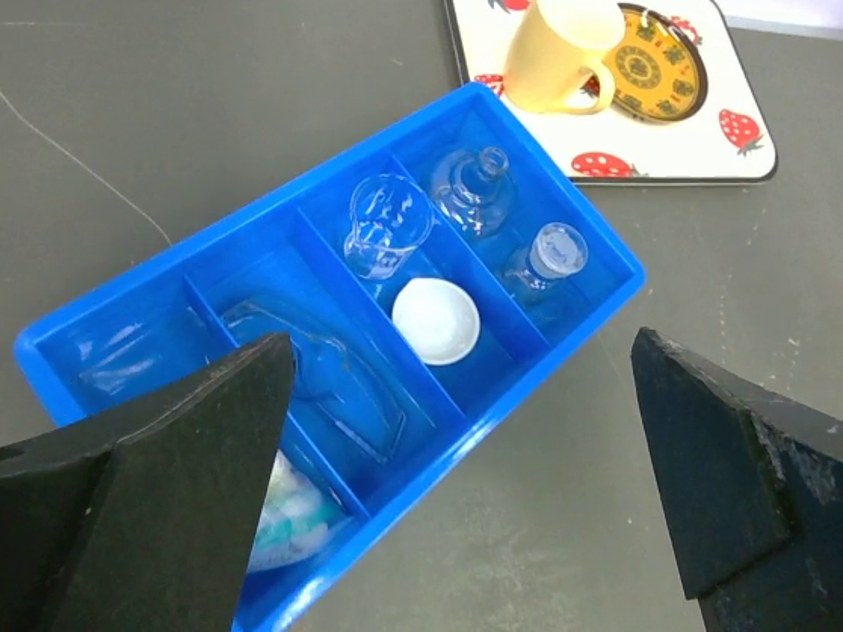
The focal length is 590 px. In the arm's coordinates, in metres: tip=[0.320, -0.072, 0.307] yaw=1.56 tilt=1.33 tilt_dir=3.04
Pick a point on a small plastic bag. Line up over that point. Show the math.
Small plastic bag: pixel (299, 522)
Where the gripper would land: (332, 473)
Gap right in the picture: about -0.020 m
Gap up in the picture: about -0.032 m
Picture right, in the arm's axes = (cos(yaw), sin(yaw)) = (cos(1.56), sin(1.56)) = (0.011, 1.000)
Picture up, in the arm's axes = (-sin(yaw), cos(yaw)) = (-1.000, 0.011)
Move = gap right * picture right + gap up * picture up = -0.020 * (0.011, 1.000) + (-0.032) * (-1.000, 0.011) = (0.032, -0.020) m
Goal = tip + move = (0.320, -0.072) + (0.032, -0.020) = (0.352, -0.092) m
Length of the move = sqrt(0.032^2 + (-0.020)^2) = 0.038 m
Lined up before moving (within 0.02 m)? 0.038 >= 0.02, so no
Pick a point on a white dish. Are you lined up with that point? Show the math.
White dish: pixel (434, 313)
Where the gripper would land: (332, 473)
Gap right in the picture: about 0.061 m
Gap up in the picture: about 0.111 m
Picture right, in the arm's axes = (cos(yaw), sin(yaw)) = (cos(1.56), sin(1.56)) = (0.011, 1.000)
Picture up, in the arm's axes = (-sin(yaw), cos(yaw)) = (-1.000, 0.011)
Move = gap right * picture right + gap up * picture up = 0.061 * (0.011, 1.000) + 0.111 * (-1.000, 0.011) = (-0.110, 0.062) m
Goal = tip + move = (0.320, -0.072) + (-0.110, 0.062) = (0.210, -0.010) m
Length of the move = sqrt((-0.110)^2 + 0.062^2) = 0.126 m
Lined up (within 0.02 m)? 0.126 >= 0.02, so no
